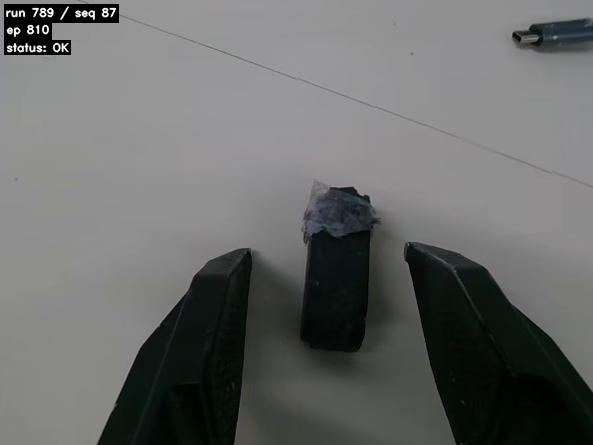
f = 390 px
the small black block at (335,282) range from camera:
3.8 inches
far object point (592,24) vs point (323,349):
Point (592,24)
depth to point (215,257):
3.8 inches
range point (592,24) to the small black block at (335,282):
5.7 inches
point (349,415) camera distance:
3.7 inches
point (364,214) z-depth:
4.0 inches
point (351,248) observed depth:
3.9 inches
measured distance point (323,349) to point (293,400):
0.6 inches
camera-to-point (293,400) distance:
3.8 inches
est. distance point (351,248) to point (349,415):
1.6 inches
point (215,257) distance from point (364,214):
1.6 inches
